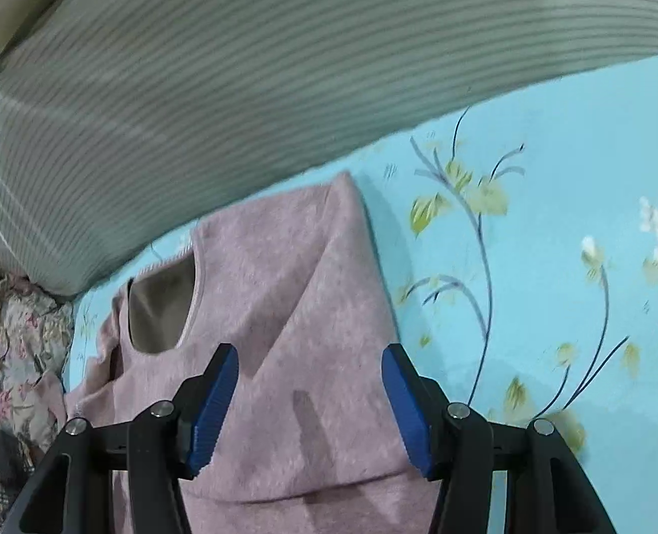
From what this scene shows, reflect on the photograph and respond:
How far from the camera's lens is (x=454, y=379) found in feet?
0.454

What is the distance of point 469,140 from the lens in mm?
193

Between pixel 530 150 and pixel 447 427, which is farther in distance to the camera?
pixel 530 150

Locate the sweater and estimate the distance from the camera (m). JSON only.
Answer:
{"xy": [291, 341], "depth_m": 0.163}

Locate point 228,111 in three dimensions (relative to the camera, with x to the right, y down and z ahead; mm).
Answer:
(-75, -119, 203)

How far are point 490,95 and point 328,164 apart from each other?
0.499 feet

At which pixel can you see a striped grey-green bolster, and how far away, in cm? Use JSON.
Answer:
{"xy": [220, 90], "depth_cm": 18.9}

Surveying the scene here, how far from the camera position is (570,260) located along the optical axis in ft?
0.423

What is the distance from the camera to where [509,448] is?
64 millimetres

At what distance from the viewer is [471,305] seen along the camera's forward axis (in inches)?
5.91

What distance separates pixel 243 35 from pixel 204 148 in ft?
0.337

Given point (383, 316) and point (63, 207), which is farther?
point (63, 207)

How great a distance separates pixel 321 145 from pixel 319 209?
68 millimetres

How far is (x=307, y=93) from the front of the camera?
19.9 centimetres

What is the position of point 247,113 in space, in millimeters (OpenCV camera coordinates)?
(-61, -117, 207)

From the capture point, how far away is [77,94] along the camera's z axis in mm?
160

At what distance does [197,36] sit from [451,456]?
255 millimetres

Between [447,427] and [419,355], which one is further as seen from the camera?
[419,355]

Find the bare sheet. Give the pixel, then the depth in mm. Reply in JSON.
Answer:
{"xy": [562, 241], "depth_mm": 135}

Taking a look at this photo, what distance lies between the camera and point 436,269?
170 mm
